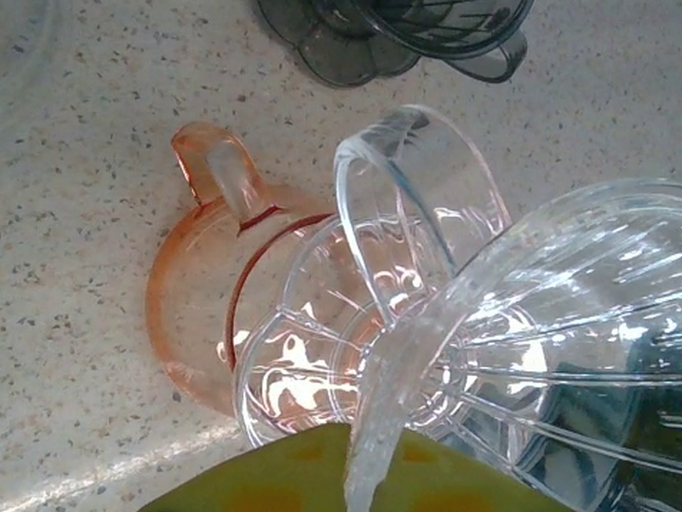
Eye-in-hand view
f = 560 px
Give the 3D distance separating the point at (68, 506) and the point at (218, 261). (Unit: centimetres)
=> around 11.8 cm
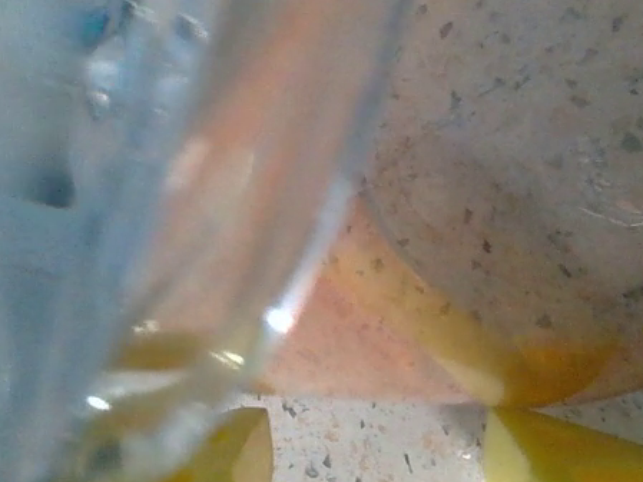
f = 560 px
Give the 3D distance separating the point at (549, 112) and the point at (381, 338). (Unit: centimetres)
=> around 5.8 cm
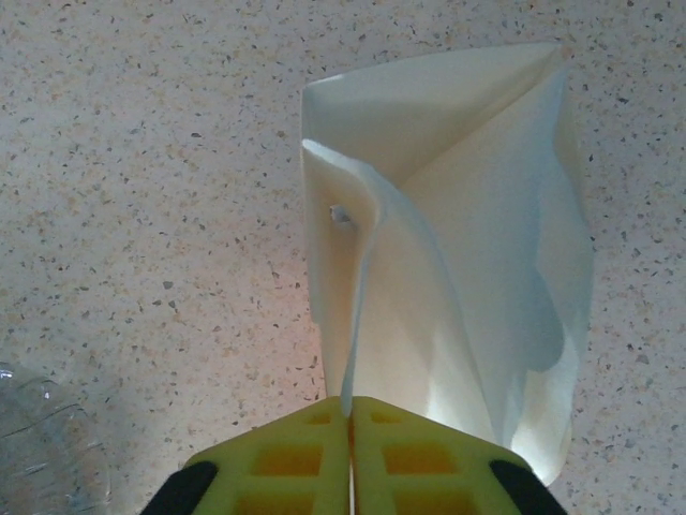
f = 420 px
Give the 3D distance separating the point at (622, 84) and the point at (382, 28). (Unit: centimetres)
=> around 11.5 cm
